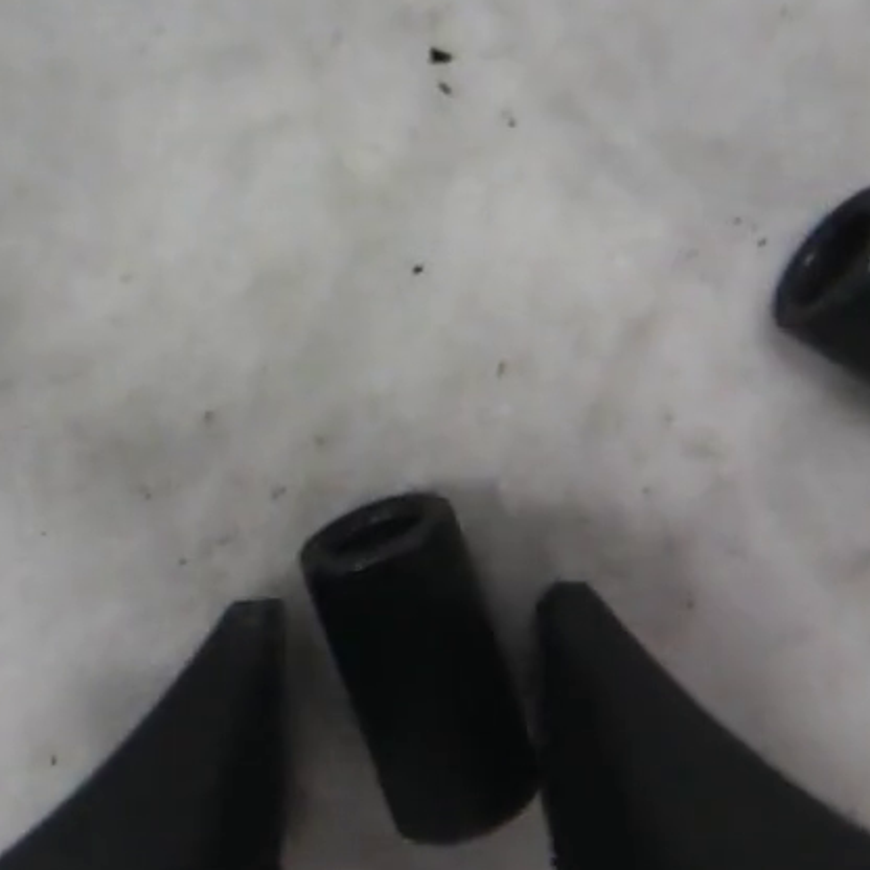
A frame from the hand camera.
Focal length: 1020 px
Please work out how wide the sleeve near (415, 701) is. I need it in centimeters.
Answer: 1.7 centimetres
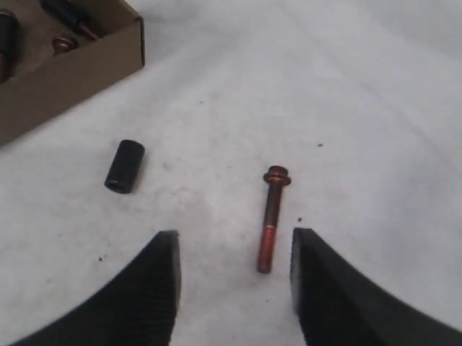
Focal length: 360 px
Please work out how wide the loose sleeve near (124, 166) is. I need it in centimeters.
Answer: 1.8 centimetres
